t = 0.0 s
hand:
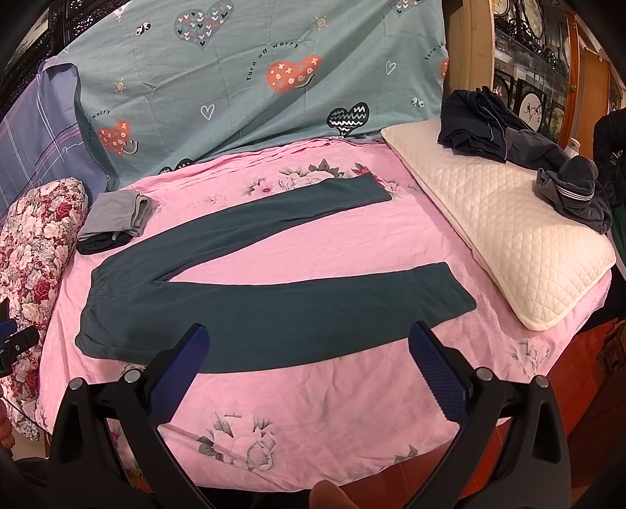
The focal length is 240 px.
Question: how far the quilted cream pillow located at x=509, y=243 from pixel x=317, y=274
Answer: 0.339 m

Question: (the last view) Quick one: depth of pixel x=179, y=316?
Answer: 0.337 m

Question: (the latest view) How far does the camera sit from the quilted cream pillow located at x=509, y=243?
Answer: 0.306 m

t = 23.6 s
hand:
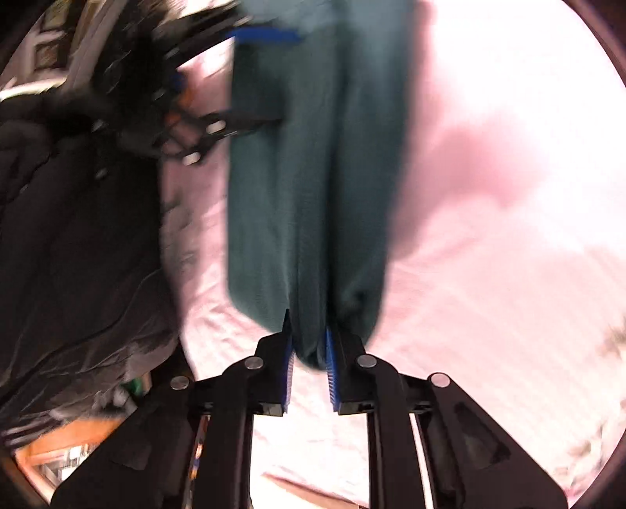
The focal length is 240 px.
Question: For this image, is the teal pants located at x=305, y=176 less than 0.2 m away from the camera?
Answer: yes

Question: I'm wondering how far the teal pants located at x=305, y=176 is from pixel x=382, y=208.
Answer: 0.049 m

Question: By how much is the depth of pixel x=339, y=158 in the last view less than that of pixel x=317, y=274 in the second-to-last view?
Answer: 0.245 m

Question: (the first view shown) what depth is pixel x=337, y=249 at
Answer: 0.410 m

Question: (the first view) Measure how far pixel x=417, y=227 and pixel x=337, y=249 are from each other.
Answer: 0.179 m

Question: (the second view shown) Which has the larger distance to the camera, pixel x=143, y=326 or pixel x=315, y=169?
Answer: pixel x=143, y=326

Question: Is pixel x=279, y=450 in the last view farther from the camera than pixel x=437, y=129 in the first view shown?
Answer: no

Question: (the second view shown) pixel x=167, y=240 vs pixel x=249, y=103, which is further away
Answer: pixel x=167, y=240

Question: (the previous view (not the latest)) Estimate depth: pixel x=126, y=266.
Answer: 0.423 m

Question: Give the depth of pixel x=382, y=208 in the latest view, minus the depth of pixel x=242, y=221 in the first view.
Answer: -0.346 m

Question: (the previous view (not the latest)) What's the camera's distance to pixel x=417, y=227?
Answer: 0.448 m

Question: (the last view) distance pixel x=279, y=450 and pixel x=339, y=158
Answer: 0.363 m

